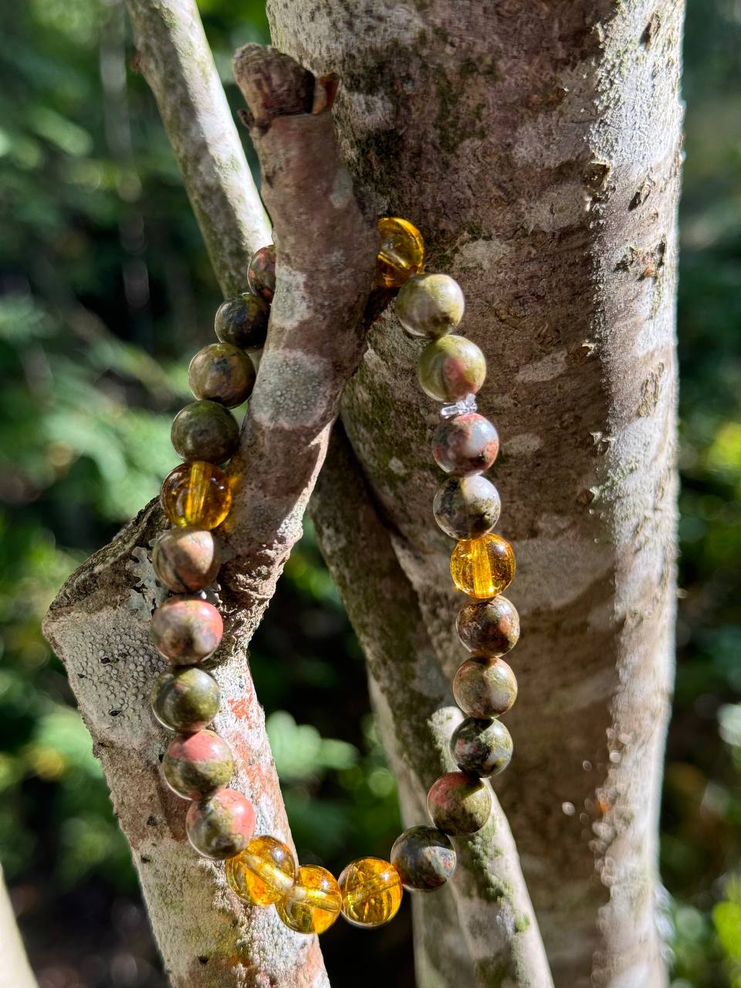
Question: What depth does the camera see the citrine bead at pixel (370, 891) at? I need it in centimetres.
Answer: 16.0 centimetres

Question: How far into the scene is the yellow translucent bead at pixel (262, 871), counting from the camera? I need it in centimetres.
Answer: 15.1 centimetres

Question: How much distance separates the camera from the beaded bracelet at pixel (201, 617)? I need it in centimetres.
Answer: 14.2 centimetres

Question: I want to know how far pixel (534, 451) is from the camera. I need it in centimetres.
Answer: 16.1 centimetres

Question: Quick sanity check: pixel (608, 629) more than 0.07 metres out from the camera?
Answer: Yes

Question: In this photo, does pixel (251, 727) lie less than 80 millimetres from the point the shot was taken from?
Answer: No

